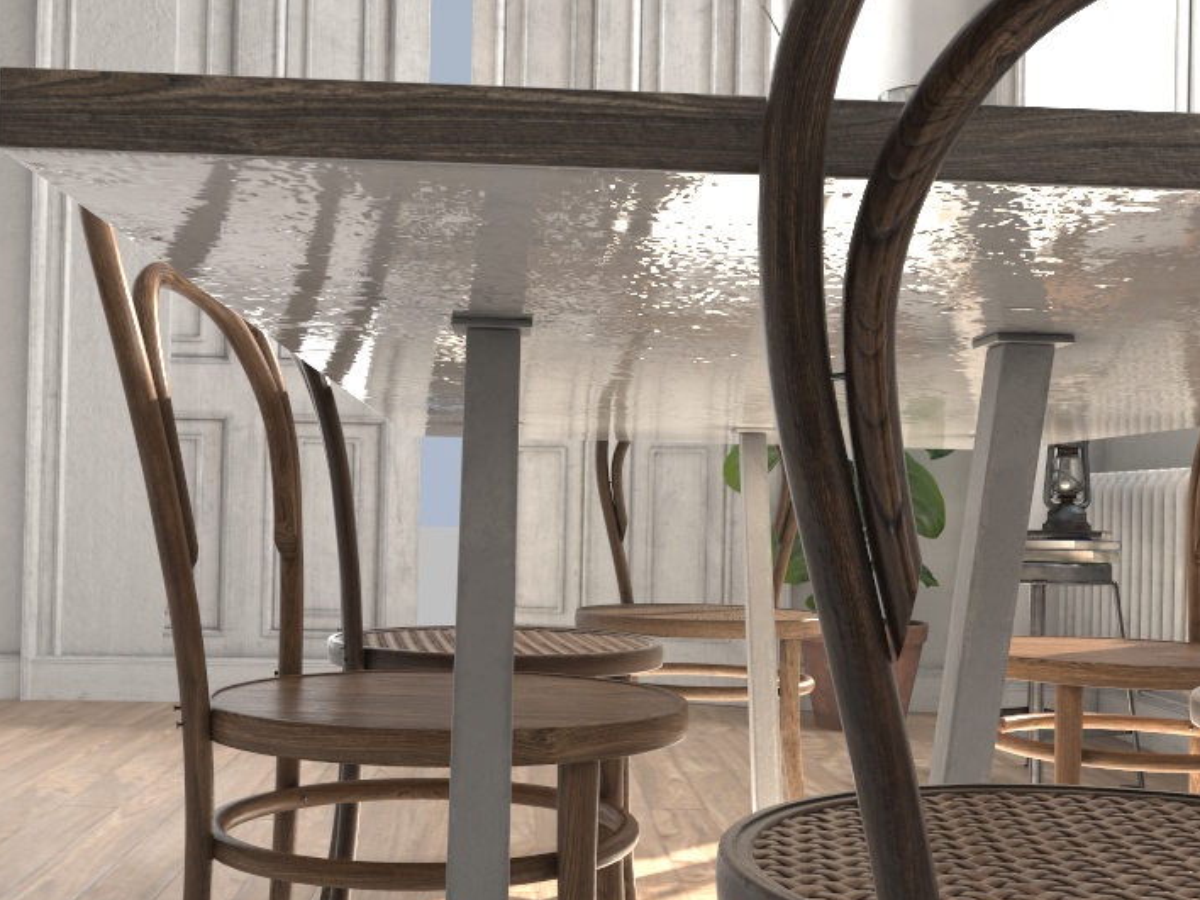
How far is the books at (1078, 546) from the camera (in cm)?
354.1
